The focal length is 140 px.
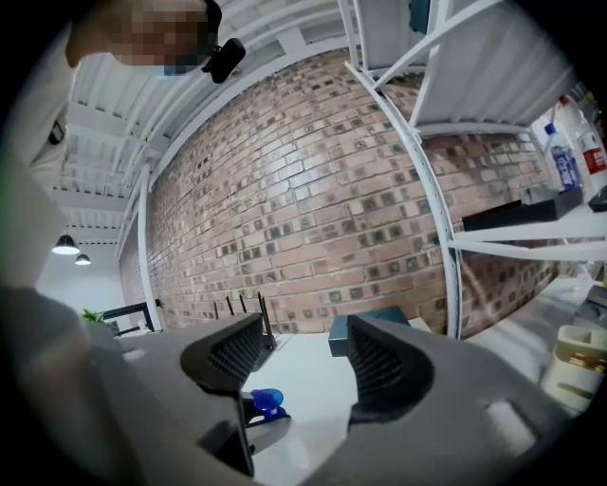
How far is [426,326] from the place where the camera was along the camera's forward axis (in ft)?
1.106

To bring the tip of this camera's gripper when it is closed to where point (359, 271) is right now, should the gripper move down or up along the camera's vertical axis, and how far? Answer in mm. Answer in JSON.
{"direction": "down", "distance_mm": 50}

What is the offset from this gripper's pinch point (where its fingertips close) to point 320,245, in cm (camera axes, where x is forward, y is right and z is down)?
(41.7, 6.4, -4.2)

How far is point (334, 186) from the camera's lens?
507 millimetres

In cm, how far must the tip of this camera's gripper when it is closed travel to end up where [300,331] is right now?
54.4

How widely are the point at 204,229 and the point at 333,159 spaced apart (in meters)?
0.783

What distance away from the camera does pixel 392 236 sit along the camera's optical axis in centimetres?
44.1

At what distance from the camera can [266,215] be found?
60.0 cm

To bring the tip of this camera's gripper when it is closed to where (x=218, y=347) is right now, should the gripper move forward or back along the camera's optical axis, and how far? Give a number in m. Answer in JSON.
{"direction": "back", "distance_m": 0.057}

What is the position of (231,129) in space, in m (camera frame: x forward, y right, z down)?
(0.703, -0.456, -0.709)

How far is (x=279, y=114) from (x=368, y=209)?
2.193 feet

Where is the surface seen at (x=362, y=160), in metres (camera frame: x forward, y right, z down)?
(0.471, 0.217, -0.305)

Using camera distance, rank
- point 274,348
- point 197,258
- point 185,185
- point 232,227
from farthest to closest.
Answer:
point 185,185, point 197,258, point 232,227, point 274,348

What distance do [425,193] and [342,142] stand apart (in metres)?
0.365

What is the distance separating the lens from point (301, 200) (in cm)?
55.0

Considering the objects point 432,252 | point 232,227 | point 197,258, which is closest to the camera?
point 432,252

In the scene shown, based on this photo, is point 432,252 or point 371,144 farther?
point 371,144

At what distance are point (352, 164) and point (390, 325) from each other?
0.555 meters

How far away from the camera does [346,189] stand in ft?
1.616

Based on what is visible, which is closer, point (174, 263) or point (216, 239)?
point (216, 239)

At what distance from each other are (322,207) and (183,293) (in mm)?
1144

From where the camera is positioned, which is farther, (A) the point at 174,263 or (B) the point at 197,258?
(A) the point at 174,263

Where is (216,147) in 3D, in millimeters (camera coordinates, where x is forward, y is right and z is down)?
(742, -569, -615)

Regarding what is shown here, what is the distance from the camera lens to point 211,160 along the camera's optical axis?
75.3cm

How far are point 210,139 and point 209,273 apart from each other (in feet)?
3.042

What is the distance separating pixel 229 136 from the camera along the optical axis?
704mm

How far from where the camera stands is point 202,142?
2.652ft
